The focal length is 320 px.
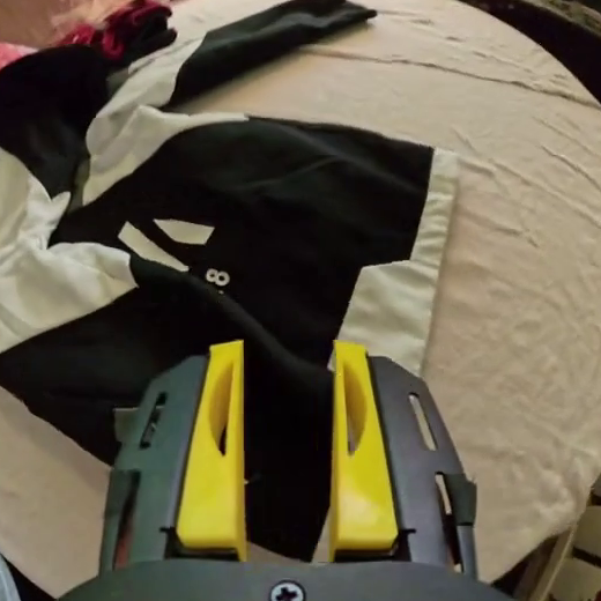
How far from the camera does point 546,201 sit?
246mm

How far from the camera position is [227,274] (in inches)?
9.07

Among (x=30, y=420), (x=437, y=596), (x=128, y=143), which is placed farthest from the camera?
(x=128, y=143)

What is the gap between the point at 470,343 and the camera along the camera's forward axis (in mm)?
206

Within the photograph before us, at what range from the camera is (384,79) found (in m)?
0.334

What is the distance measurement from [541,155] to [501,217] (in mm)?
118

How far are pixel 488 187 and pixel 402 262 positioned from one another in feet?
0.417

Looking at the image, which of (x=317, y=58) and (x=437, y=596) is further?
(x=317, y=58)

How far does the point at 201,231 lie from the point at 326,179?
0.104m

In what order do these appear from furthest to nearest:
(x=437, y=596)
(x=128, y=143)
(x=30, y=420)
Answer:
(x=128, y=143) → (x=30, y=420) → (x=437, y=596)

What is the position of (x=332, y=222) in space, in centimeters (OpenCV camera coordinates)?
(2.3, -5.6, 22.9)

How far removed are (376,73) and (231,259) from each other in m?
0.304

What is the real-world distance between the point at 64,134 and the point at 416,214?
446 mm

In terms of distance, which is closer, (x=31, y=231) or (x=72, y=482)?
(x=72, y=482)

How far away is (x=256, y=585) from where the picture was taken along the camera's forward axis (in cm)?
3.9

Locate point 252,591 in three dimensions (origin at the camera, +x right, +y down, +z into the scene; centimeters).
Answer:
(-0.7, 4.6, 3.8)

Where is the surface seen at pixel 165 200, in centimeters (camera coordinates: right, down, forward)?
(-11.6, -9.0, 26.5)

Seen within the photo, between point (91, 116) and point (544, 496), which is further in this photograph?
point (91, 116)

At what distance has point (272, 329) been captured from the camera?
21.0 cm

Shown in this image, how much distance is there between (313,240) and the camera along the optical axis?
0.225m

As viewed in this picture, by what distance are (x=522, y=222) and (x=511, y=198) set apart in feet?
0.086

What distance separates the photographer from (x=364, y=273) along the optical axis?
217mm

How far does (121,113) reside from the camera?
0.305 meters
